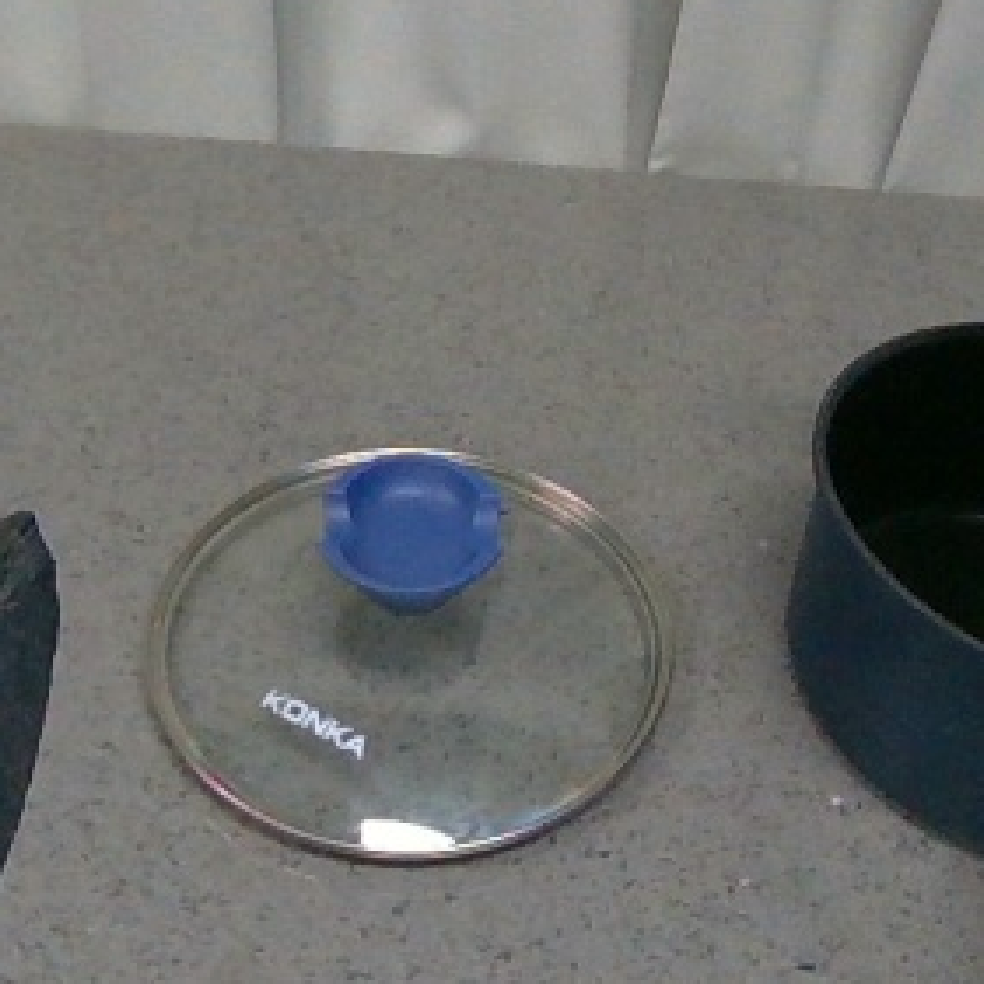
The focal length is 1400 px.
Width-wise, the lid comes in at 6.6 inches.
